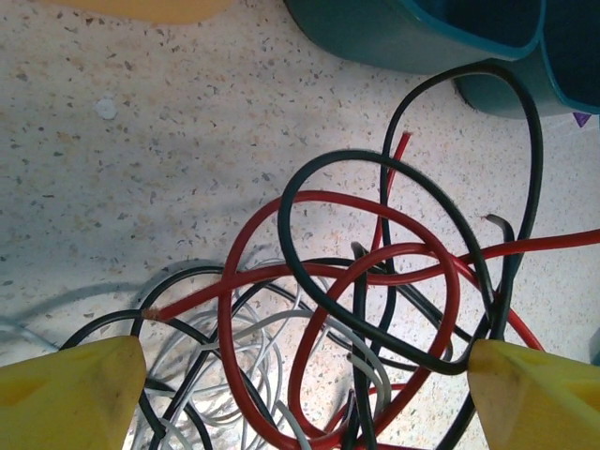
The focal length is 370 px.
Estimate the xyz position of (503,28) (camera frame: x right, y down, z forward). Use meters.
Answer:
(0.128, -0.123, 0.226)

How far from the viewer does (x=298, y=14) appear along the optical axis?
0.595 ft

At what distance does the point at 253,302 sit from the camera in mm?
171

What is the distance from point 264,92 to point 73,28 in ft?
0.265

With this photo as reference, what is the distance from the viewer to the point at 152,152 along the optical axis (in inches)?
5.73

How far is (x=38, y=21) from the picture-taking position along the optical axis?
12.4cm

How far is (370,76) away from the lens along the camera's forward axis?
226 millimetres

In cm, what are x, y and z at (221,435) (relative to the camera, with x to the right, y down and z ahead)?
(-3.4, 9.2, 15.9)

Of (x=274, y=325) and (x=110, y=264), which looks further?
(x=274, y=325)

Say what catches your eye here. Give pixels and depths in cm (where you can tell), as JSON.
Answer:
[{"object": "black cable", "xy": [427, 184]}, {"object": "cables", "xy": [356, 309]}, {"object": "table", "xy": [140, 187], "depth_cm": 14.2}, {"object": "white-grey cable", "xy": [254, 346]}, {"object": "red cable", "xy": [266, 275]}]

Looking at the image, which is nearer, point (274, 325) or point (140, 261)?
point (140, 261)

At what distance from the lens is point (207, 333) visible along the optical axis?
156mm

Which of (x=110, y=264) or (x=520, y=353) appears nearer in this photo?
(x=520, y=353)

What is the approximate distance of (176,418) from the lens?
145mm

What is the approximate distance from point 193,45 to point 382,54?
0.316 feet

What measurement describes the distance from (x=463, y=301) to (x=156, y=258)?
234 millimetres

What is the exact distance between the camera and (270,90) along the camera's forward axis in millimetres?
181

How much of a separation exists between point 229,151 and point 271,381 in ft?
0.362
